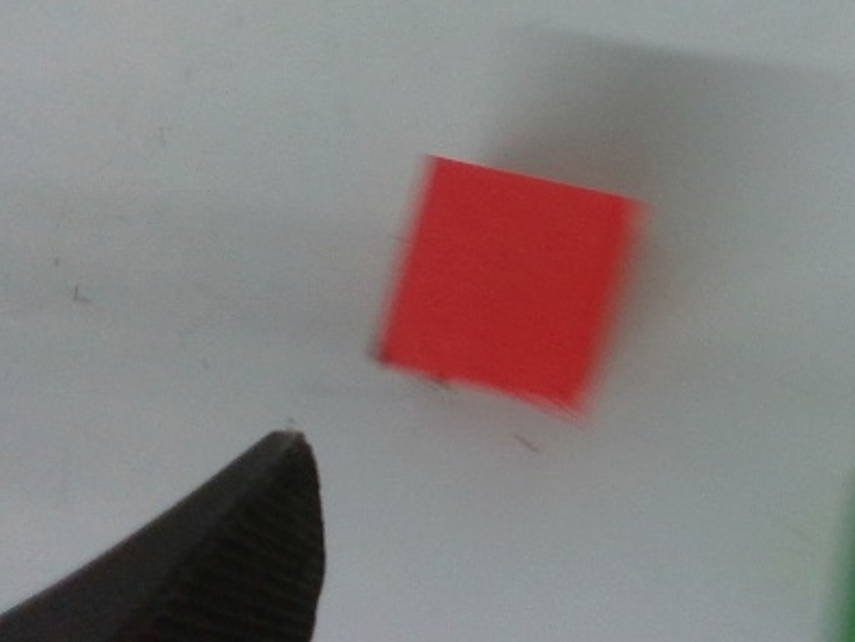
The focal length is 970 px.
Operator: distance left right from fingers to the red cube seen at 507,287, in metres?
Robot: Approximately 0.017 metres to the left.
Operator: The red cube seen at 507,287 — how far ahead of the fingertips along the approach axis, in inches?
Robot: 2.6 inches more.
